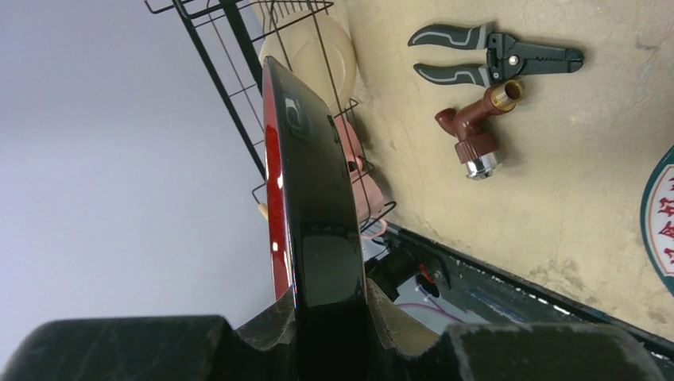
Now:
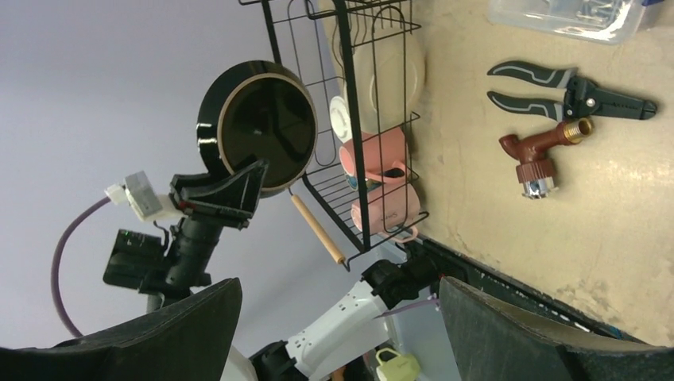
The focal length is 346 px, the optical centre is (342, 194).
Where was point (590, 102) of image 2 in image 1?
[512, 61]
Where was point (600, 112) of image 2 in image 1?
[526, 70]
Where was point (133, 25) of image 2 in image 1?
[50, 54]
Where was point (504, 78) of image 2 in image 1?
[426, 47]
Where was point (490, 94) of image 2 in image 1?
[416, 66]
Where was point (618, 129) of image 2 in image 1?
[551, 87]
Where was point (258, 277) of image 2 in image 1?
[242, 292]
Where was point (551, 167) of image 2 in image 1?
[492, 141]
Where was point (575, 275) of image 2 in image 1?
[544, 255]
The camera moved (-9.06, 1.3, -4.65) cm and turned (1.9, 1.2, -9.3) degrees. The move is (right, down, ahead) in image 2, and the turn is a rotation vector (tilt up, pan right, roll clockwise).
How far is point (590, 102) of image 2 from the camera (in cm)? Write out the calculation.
In image 1: (512, 61)
Lens distortion: small
With the camera's turn undone = (512, 61) rotated by (-1.9, -1.2, 9.3) degrees = (519, 103)
Disparity in x = 519 - 590 = -71 px
Pixels from centre = 519 - 342 = 177 px
Depth = (focal length × move right - pixels from centre × move ahead) / disparity = (346 × (-9.06) - 177 × (-4.65)) / (-71) = (-3134.76 - (-823.05)) / (-71) = -2311.71 / (-71) = 32.6 cm
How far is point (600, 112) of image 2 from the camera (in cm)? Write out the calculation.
In image 1: (526, 70)
Lens distortion: small
With the camera's turn undone = (526, 70) rotated by (-1.9, -1.2, 9.3) degrees = (531, 114)
Disparity in x = 531 - 600 = -69 px
Pixels from centre = 531 - 342 = 189 px
Depth = (focal length × move right - pixels from centre × move ahead) / disparity = (346 × (-9.06) - 189 × (-4.65)) / (-69) = (-3134.76 - (-878.85)) / (-69) = -2255.91 / (-69) = 32.7 cm
